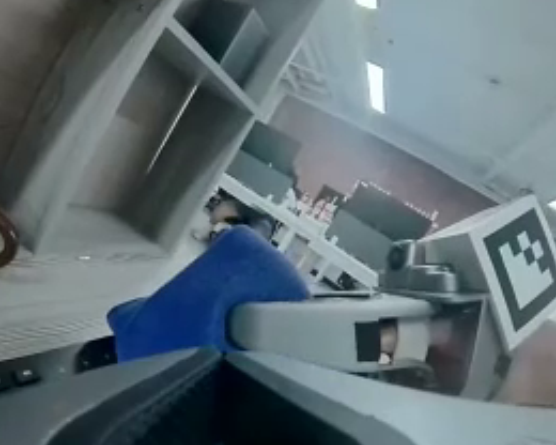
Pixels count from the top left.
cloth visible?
yep
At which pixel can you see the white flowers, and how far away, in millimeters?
white flowers not visible
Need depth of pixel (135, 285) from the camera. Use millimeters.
367 millimeters
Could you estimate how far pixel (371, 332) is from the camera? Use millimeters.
153 millimeters
